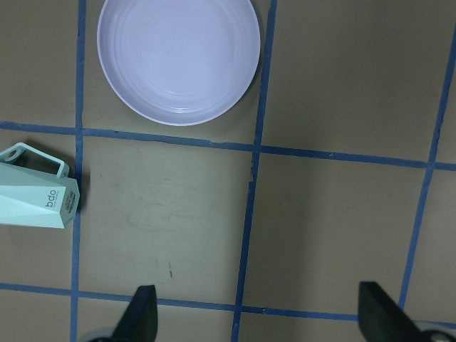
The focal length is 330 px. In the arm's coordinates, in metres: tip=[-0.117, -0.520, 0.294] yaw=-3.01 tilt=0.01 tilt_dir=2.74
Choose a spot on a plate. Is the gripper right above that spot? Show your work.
Plate: at (179, 58)
Spot straight below the gripper: (238, 187)
Error right in the image ≈ -0.073 m
Error up in the image ≈ 0.173 m
Image right, in the arm's axes = (cos(yaw), sin(yaw)) = (cos(-3.01), sin(-3.01)) = (-0.991, -0.131)
Image up, in the arm's axes = (-sin(yaw), cos(yaw)) = (0.131, -0.991)
Move = error right × image right + error up × image up = -0.073 × (-0.991, -0.131) + 0.173 × (0.131, -0.991) = (0.095, -0.162) m
New position = tip + move = (-0.117, -0.520) + (0.095, -0.162) = (-0.022, -0.682) m
Length of the move = √(0.095² + (-0.162)²) = 0.188 m
Lined up (within 0.02 m)? 0.188 ≥ 0.02, so no
